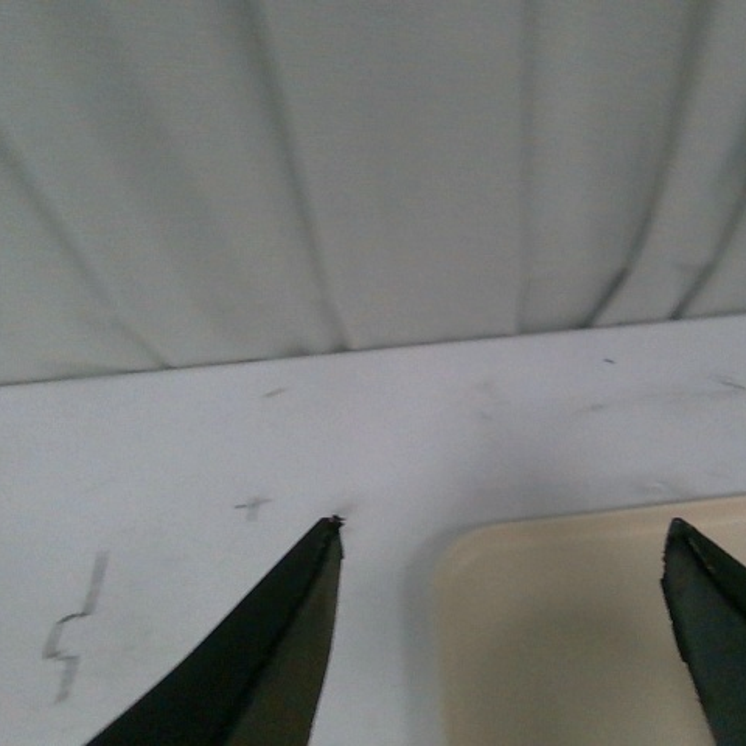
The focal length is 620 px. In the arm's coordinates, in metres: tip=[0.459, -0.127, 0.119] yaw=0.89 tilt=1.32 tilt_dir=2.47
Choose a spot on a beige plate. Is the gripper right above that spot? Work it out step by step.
Beige plate: pixel (535, 574)
Where the gripper would land: below the image
Gap right in the image ≈ 0.035 m
Gap up in the image ≈ 0.094 m
Image right, in the arm's axes = (cos(yaw), sin(yaw)) = (cos(0.89), sin(0.89)) = (0.629, 0.777)
Image up, in the arm's axes = (-sin(yaw), cos(yaw)) = (-0.777, 0.629)
Move = gap right × image right + gap up × image up = 0.035 × (0.629, 0.777) + 0.094 × (-0.777, 0.629) = (-0.051, 0.086) m
Target = tip + move = (0.459, -0.127) + (-0.051, 0.086) = (0.408, -0.041) m
Distance to move = √((-0.051)² + 0.086²) = 0.100 m
Lined up (within 0.02 m)? 0.100 ≥ 0.02, so no
